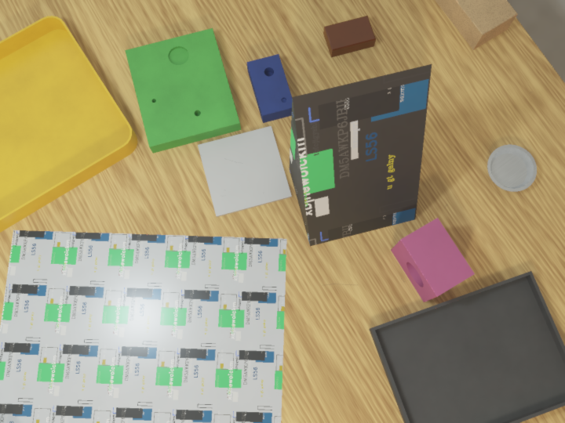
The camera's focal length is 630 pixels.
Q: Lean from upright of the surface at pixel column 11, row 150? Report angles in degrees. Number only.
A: 90
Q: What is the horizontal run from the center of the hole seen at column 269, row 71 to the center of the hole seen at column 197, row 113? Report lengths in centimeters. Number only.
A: 9
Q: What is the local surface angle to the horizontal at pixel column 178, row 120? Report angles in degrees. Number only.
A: 0
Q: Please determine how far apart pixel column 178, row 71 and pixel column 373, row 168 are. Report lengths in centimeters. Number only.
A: 26
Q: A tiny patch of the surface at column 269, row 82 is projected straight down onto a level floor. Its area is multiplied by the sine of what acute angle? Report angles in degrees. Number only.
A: 90
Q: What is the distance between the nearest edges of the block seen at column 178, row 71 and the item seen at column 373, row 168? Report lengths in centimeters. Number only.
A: 7
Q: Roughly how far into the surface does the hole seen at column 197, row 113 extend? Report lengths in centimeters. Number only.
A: 1
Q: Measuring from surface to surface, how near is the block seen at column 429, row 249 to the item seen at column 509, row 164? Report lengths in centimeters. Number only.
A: 9
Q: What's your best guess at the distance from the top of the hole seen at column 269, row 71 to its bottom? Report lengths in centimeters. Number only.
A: 1
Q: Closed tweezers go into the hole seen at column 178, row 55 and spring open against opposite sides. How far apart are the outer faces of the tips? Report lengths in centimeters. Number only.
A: 2
